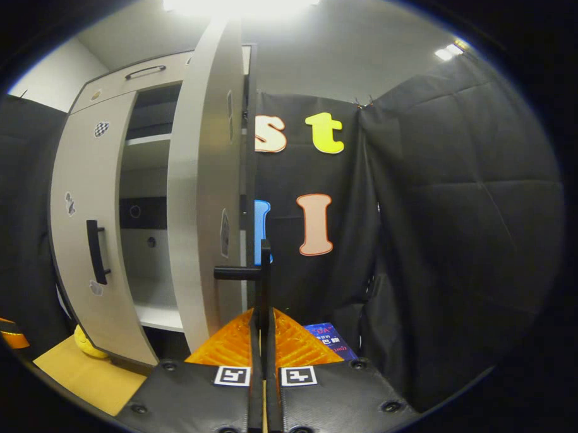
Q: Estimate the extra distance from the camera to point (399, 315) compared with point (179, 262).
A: 23.4 inches
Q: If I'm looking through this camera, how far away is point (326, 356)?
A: 2.9 inches
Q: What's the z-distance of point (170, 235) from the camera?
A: 4.6 inches
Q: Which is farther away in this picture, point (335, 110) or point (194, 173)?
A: point (335, 110)
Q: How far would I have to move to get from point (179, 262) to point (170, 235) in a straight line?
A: 0.9 inches
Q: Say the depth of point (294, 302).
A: 34.2 inches
